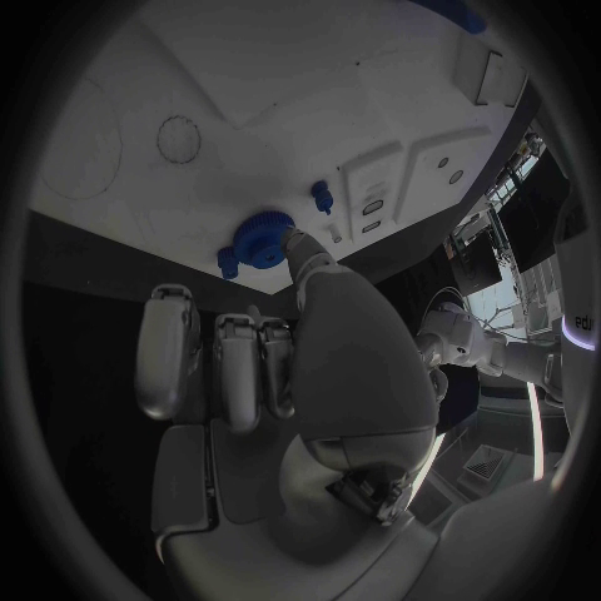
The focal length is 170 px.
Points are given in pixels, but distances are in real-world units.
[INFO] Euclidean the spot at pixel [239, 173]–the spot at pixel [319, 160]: 54 millimetres.
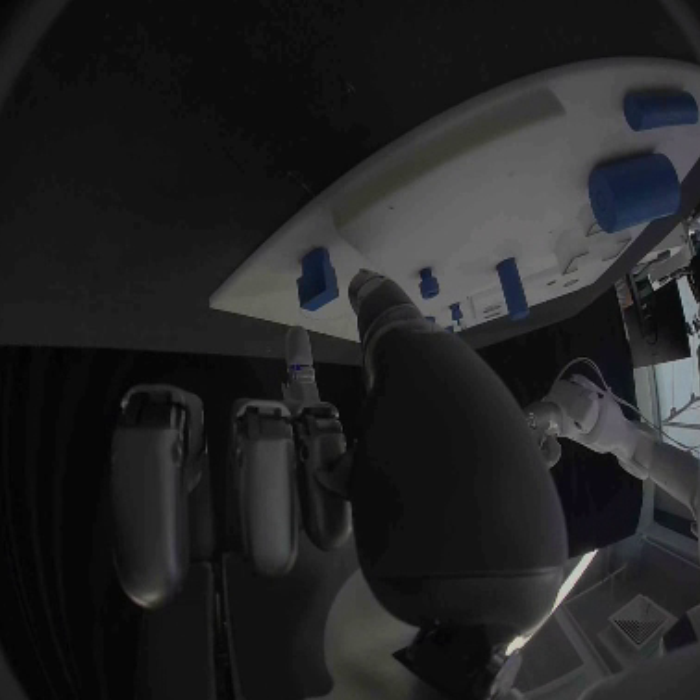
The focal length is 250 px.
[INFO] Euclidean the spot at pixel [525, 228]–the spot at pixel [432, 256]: 64 millimetres.
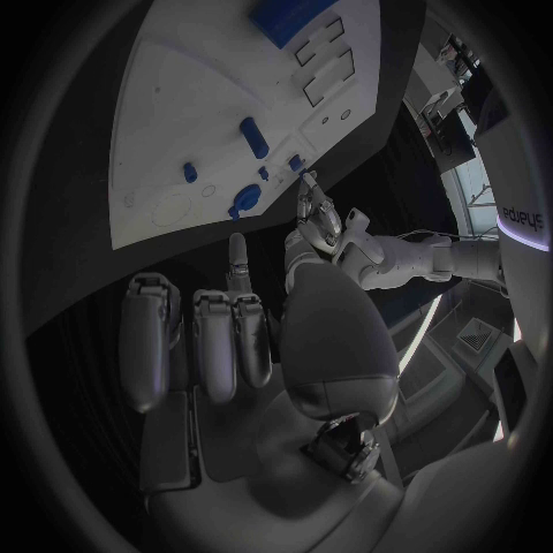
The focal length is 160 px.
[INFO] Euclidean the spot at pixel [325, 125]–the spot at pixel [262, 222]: 380 millimetres.
